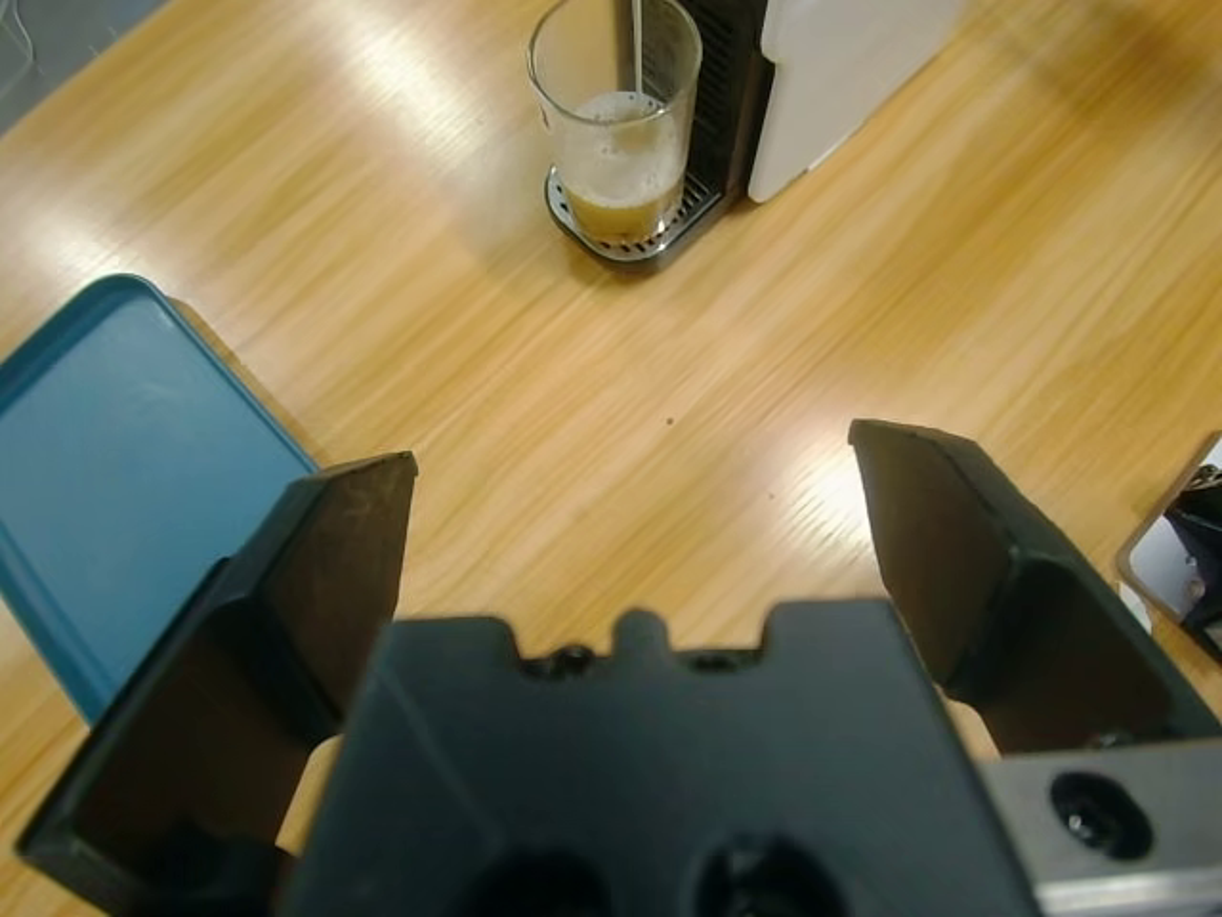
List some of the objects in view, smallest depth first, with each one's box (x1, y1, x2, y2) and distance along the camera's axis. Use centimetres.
1. black plastic object: [281, 600, 1037, 917]; 4.3 cm
2. black plastic object: [1050, 772, 1155, 862]; 4.8 cm
3. black plastic object: [850, 420, 1222, 753]; 7.7 cm
4. black coffee machine: [544, 0, 964, 273]; 25.1 cm
5. clear glass cup: [527, 0, 703, 243]; 27.3 cm
6. blue tray: [0, 275, 317, 722]; 32.0 cm

